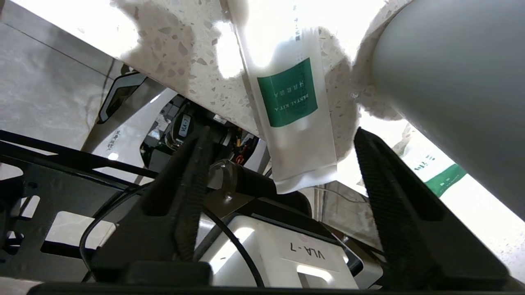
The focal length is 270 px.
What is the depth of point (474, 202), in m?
0.26
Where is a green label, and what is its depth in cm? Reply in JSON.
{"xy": [291, 94], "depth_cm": 12.8}
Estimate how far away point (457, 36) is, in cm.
9.6
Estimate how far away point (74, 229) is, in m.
0.25
